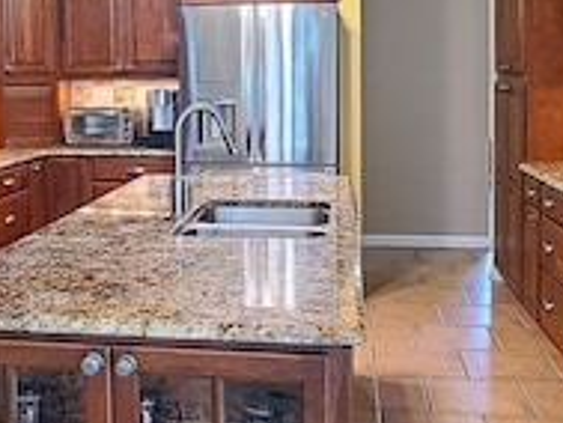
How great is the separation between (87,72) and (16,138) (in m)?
0.64

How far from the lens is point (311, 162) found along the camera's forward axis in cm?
488

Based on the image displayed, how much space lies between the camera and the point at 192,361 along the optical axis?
1.69 m

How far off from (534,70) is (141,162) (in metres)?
2.19

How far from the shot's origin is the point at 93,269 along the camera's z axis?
2.02 meters

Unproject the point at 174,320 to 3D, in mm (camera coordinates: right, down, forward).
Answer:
(-209, 202, 1662)

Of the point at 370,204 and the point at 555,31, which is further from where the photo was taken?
the point at 370,204

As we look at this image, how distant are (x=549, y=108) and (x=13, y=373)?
3.68 meters

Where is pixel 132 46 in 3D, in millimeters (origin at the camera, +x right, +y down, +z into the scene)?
(-927, -1021, 5233)

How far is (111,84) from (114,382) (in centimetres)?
411

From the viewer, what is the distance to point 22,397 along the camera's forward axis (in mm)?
1763

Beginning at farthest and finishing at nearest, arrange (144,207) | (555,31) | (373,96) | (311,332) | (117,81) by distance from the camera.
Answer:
(373,96) → (117,81) → (555,31) → (144,207) → (311,332)

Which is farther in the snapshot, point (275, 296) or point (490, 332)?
point (490, 332)

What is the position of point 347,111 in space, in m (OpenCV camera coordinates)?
(0.36, -0.59, 5.11)

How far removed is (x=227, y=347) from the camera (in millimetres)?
1685

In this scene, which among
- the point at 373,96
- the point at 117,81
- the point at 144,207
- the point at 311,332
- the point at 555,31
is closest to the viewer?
the point at 311,332

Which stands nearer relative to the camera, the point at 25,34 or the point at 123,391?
the point at 123,391

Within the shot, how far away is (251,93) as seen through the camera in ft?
15.8

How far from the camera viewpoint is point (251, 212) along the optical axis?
2979 mm

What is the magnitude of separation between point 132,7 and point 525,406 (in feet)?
10.2

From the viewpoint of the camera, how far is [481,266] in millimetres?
6203

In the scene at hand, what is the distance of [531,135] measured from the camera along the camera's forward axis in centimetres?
480

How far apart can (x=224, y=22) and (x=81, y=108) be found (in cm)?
125
